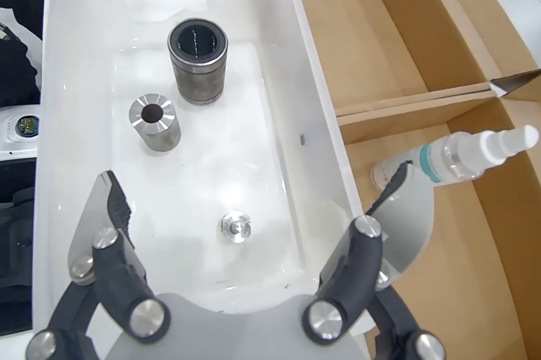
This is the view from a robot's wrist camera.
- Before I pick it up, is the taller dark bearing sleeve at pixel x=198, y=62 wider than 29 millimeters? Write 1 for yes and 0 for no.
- 1
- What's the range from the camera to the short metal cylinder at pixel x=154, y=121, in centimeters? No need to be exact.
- About 21 centimeters.
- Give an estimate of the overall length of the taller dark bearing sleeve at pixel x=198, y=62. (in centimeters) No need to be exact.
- Best guess, 8 centimeters.
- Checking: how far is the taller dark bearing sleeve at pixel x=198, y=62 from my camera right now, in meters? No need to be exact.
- 0.20 meters.
